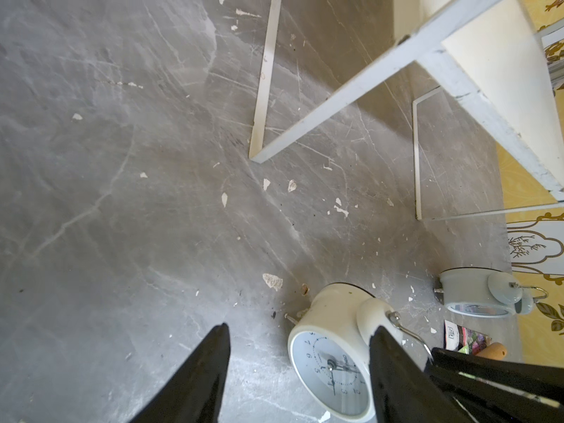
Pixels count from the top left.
range to point (169, 297): 174 millimetres.
point (59, 57) z distance from camera: 160 millimetres.
depth at point (128, 226): 167 millimetres.
depth to point (546, 227): 564 millimetres.
camera range gap point (495, 204) over point (199, 38): 346 millimetres.
